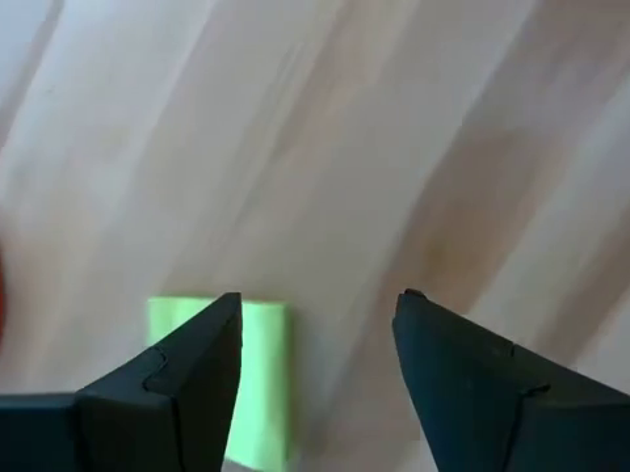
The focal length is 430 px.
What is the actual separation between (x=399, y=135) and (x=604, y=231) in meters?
0.09

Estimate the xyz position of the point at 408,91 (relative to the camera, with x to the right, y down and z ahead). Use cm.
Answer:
(4.0, -6.2, 18.5)

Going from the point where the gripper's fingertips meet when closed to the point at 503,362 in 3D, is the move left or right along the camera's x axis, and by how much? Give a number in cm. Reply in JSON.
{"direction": "right", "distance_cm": 2.8}

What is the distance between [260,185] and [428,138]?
7.7 centimetres

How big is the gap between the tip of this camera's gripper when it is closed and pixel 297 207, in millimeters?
93

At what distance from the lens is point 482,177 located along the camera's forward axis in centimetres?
18.0

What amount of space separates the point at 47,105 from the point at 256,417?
0.20 m

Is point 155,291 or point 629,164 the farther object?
point 155,291

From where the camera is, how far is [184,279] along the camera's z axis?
20.8 centimetres

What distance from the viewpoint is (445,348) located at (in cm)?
8.1

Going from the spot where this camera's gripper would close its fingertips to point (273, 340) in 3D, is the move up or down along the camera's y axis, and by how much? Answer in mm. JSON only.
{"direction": "down", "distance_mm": 26}

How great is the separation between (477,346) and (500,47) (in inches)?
5.78

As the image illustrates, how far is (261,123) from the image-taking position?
0.20 metres

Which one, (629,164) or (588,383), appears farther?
(629,164)

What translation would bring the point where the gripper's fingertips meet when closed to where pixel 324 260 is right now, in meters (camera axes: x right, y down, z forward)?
(0.001, -0.009, 0.084)

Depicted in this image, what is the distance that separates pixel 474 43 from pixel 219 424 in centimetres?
17.3

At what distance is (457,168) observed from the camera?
0.18 m

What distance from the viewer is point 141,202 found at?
21.3 cm

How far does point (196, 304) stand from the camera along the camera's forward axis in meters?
0.20

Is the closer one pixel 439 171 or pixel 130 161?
pixel 439 171

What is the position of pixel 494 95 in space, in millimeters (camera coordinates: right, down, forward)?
(73, -58, 178)

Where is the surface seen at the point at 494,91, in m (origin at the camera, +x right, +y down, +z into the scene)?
(0.073, -0.059, 0.178)

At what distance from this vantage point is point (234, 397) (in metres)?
0.10

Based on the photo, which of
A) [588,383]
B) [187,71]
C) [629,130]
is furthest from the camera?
[187,71]

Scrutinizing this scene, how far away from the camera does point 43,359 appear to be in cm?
22.8

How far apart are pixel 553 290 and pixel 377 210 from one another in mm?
76

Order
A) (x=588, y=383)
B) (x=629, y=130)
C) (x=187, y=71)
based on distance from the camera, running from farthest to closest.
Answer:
1. (x=187, y=71)
2. (x=629, y=130)
3. (x=588, y=383)
